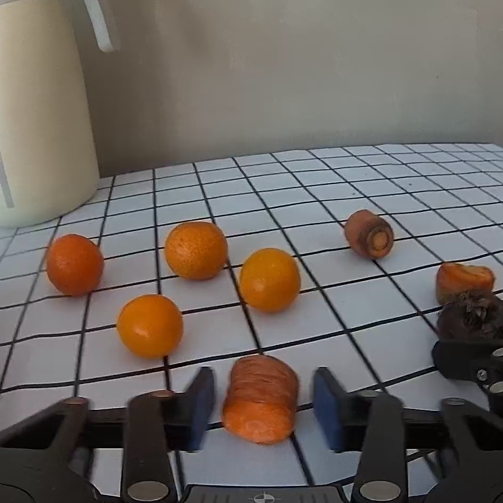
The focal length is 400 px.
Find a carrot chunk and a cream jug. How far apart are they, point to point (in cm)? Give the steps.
Carrot chunk: pixel (261, 399), depth ≈ 14.3 cm
Cream jug: pixel (27, 90), depth ≈ 27.5 cm
Difference across the image ≈ 29.8 cm
Depth difference = 27.5 - 14.3 = 13.2 cm
Total distance = sqrt(difference across the image^2 + depth difference^2) = sqrt(29.8^2 + 13.2^2) = 32.6 cm
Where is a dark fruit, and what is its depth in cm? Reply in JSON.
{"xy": [473, 314], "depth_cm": 17.1}
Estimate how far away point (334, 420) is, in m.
0.10
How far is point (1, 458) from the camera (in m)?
0.06
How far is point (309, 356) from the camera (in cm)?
19.5
